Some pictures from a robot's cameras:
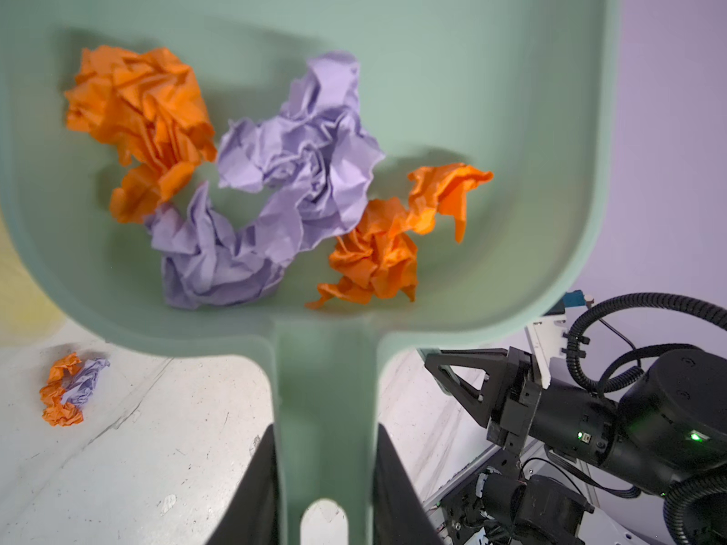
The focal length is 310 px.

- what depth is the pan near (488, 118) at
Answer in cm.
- Close to 10 cm.
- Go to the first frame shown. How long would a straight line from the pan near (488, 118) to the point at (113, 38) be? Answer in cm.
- They're about 11 cm apart.
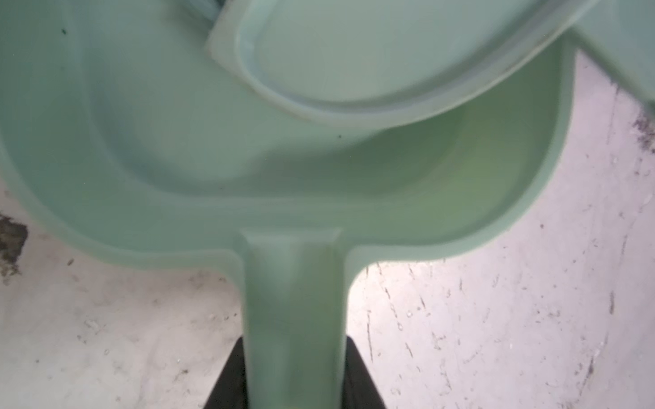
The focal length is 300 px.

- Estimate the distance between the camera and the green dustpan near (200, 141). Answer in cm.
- Roughly 9 cm.
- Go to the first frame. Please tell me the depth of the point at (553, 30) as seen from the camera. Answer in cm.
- Close to 9 cm.
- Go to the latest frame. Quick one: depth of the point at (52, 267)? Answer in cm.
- 9 cm from the camera.
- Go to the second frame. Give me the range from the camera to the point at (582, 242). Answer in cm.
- Its depth is about 14 cm.
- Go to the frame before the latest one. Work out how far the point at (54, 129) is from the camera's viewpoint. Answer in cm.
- Roughly 7 cm.
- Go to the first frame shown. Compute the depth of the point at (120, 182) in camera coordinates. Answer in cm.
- About 8 cm from the camera.
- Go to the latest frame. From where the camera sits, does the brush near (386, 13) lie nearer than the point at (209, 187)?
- yep
